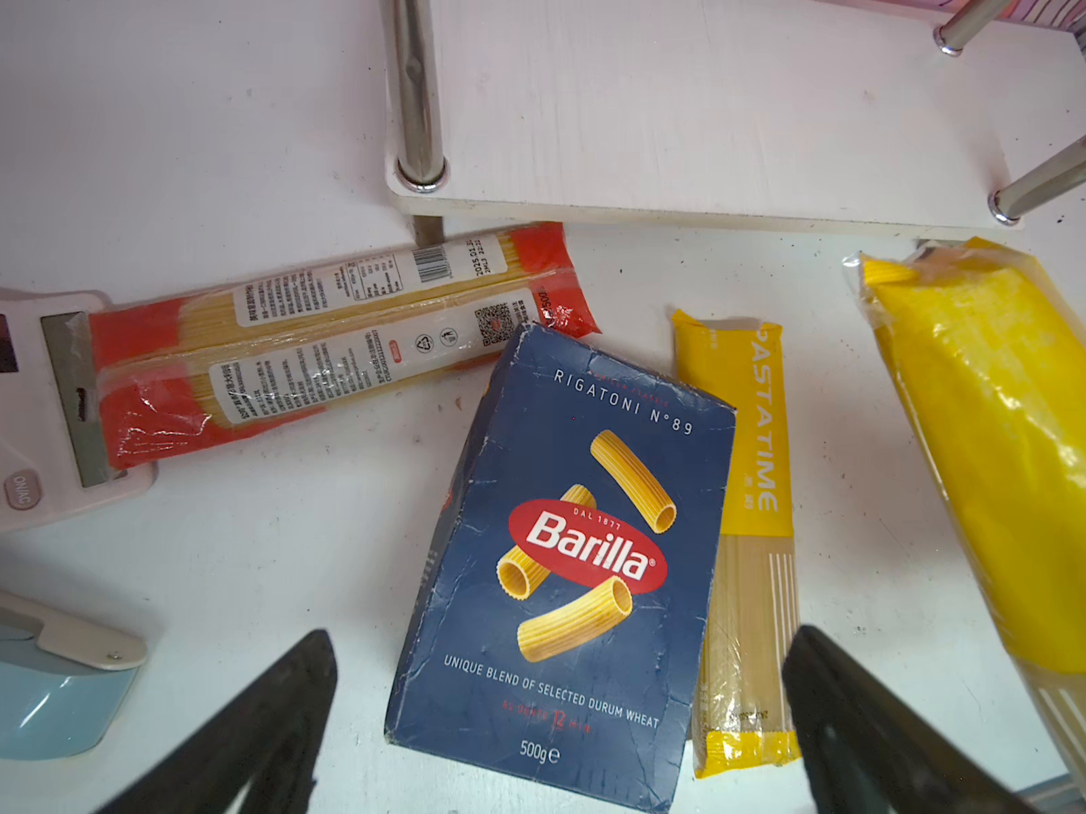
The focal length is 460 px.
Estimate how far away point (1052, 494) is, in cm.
15.8
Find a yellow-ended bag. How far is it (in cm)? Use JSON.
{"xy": [747, 564], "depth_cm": 29.4}
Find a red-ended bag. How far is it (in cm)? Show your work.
Location: (324, 331)
Edges: (317, 264), (352, 398)
Span in pixels = √((352 − 317)² + (398 − 264)²) = 138 px
Physical span ≈ 8.2 cm
Distance from the camera = focal length × physical span / span in pixels = 460 × 8.2 / 138 = 27.3 cm
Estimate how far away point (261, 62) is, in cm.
33.3
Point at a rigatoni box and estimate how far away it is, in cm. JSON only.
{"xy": [572, 536], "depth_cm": 23.3}
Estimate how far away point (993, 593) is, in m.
0.17
